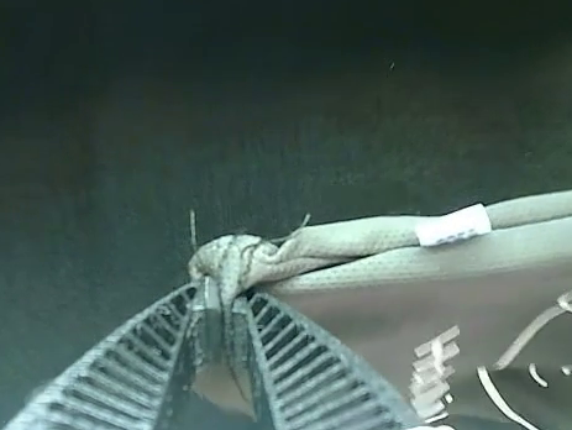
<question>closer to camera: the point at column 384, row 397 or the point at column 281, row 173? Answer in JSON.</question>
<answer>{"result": "point at column 384, row 397"}</answer>
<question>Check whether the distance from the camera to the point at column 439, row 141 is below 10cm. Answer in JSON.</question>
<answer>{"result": false}</answer>
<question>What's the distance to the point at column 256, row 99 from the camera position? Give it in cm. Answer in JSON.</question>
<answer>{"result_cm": 27.6}</answer>
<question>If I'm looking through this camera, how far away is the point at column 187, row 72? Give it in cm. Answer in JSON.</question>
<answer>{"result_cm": 28.0}</answer>
